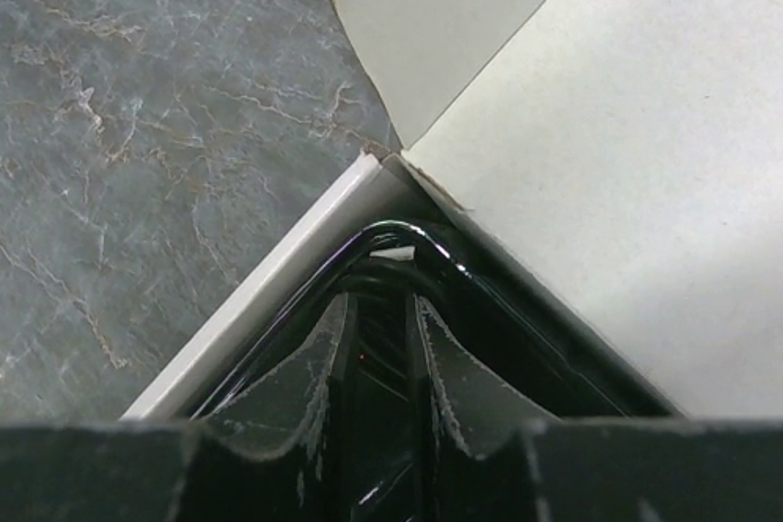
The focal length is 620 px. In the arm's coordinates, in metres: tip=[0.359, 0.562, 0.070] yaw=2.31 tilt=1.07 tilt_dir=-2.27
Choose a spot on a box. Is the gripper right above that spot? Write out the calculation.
Box: pixel (626, 49)
Where the gripper would land: (389, 311)
Offset right in the image ≈ 0.058 m
Offset up in the image ≈ 0.054 m
Image right, in the arm's axes = (cos(yaw), sin(yaw)) = (cos(2.31), sin(2.31)) = (-0.674, 0.739)
Image up, in the arm's axes = (-sin(yaw), cos(yaw)) = (-0.739, -0.674)
Move = offset right × image right + offset up × image up = 0.058 × (-0.674, 0.739) + 0.054 × (-0.739, -0.674) = (-0.079, 0.006) m
Goal = tip + move = (0.359, 0.562) + (-0.079, 0.006) = (0.280, 0.568) m
Length of the move = √((-0.079)² + 0.006²) = 0.079 m
Lined up (within 0.02 m)? 0.079 ≥ 0.02, so no
